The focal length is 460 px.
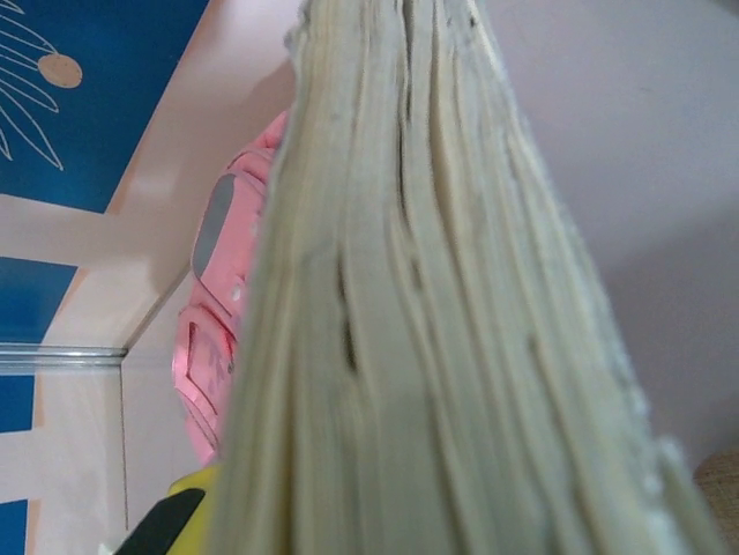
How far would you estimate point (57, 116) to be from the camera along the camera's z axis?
46.1 cm

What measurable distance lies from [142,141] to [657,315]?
0.524 meters

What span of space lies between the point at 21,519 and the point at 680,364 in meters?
0.887

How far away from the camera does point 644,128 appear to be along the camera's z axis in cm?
24.8

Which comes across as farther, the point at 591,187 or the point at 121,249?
the point at 121,249

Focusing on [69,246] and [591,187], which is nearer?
[591,187]

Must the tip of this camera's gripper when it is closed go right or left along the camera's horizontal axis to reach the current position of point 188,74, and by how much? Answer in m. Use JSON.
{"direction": "left", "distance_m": 0.185}

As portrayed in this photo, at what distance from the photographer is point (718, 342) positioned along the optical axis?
21.2 centimetres

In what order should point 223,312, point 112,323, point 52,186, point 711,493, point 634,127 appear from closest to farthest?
1. point 711,493
2. point 634,127
3. point 223,312
4. point 52,186
5. point 112,323

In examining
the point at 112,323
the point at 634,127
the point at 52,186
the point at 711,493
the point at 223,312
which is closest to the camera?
the point at 711,493

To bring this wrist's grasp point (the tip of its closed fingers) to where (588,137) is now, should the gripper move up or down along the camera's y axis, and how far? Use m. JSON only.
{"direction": "up", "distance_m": 0.118}

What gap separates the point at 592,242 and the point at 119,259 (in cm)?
64.4

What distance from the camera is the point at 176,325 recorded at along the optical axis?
69.8cm

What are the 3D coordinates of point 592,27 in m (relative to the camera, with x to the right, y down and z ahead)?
(0.139, -0.154, 0.277)

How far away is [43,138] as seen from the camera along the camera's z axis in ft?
1.563

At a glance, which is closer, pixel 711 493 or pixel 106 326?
pixel 711 493

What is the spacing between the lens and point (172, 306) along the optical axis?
717 millimetres

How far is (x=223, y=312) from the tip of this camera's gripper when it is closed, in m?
0.337

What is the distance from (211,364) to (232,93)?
11.48 inches

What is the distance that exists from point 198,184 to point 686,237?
0.537 metres

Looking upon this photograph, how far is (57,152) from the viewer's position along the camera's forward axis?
49.5 centimetres

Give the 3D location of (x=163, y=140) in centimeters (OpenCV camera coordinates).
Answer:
(-23.6, -15.8, 52.1)

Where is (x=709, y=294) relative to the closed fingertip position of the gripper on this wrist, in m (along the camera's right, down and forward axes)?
(0.164, -0.026, 0.123)

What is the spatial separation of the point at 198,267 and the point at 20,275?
0.382m

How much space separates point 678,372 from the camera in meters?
0.222

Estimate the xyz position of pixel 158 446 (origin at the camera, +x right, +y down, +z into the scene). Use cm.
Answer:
(-31.7, 25.7, 68.5)

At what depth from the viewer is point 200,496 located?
6.2 cm
